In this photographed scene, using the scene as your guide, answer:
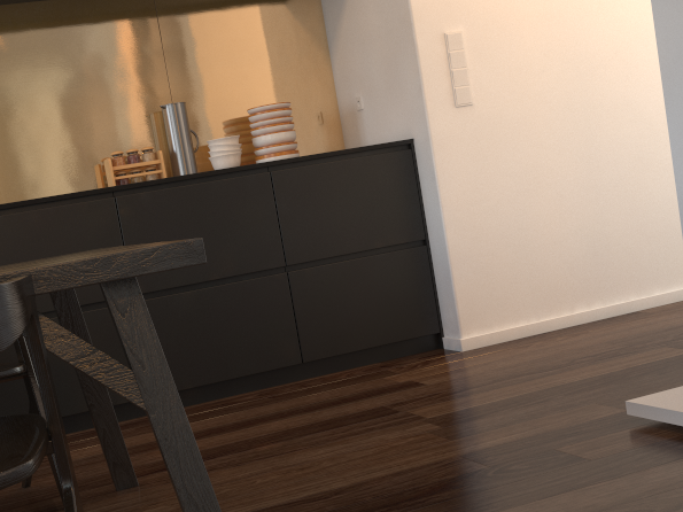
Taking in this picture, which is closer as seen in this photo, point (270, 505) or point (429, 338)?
point (270, 505)

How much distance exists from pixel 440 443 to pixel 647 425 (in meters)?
0.53

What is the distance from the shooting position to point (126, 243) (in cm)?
379

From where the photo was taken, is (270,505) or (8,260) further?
(8,260)

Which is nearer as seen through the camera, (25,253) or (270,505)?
(270,505)

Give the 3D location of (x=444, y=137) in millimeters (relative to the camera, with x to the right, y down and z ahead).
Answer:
(411, -475, 4156)

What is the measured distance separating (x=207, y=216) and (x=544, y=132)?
1466 mm

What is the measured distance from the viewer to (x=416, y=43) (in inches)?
162

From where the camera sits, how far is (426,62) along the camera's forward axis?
4.13 m

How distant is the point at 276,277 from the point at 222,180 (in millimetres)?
436

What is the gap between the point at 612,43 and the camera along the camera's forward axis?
14.6ft

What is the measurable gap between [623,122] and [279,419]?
6.89ft

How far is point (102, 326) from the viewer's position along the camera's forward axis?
12.3 feet

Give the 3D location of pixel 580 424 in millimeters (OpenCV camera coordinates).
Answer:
(636, 451, 2763)

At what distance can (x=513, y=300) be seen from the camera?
4.27 metres

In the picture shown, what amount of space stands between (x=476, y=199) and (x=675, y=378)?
1314mm

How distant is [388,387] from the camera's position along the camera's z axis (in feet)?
12.0

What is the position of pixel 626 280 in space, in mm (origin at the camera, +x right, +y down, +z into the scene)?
(1218, 110, 4488)

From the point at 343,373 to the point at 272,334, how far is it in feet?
1.10

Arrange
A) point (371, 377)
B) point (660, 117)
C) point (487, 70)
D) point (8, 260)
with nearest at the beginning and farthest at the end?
1. point (8, 260)
2. point (371, 377)
3. point (487, 70)
4. point (660, 117)

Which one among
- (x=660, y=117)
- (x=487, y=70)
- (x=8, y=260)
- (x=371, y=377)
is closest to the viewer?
(x=8, y=260)

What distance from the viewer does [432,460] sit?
2.62 m

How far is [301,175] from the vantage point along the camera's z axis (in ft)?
13.4
